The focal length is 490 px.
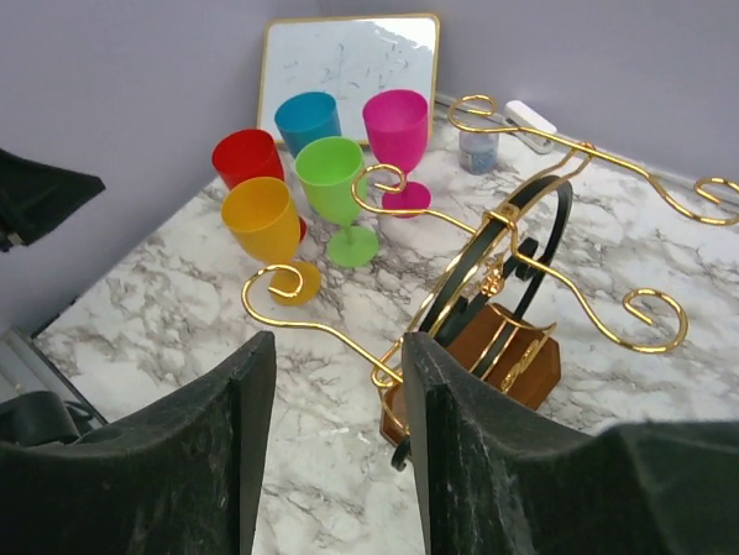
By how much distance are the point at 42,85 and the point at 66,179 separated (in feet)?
1.062

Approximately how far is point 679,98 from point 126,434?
29.77 inches

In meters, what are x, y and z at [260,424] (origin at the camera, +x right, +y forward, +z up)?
(-0.028, 0.122, -0.037)

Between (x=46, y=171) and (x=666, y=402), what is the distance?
2.076 feet

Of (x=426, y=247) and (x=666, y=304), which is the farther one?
(x=426, y=247)

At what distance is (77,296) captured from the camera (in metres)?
0.773

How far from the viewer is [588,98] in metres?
0.715

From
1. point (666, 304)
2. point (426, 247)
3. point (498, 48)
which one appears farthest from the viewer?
point (498, 48)

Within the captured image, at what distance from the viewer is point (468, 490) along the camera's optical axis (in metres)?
0.072

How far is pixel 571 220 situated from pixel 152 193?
0.657 meters

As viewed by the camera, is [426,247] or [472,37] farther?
[472,37]

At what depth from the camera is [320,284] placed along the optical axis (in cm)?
67.9

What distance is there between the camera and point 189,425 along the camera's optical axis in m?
0.078

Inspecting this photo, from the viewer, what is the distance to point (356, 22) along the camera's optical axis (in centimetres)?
80.1

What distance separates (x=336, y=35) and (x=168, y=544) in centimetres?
86.3

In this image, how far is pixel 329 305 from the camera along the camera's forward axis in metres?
0.658

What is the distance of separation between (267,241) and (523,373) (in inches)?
12.82

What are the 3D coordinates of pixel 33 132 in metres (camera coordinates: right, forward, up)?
(-0.438, 0.621, 0.188)

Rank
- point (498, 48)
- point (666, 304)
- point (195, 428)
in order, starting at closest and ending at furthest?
point (195, 428)
point (666, 304)
point (498, 48)

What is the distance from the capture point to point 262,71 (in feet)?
2.742

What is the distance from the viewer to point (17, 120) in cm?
60.1

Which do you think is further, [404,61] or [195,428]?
[404,61]

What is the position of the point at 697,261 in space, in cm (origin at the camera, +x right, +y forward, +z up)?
(41.6, 61.7, 2.0)
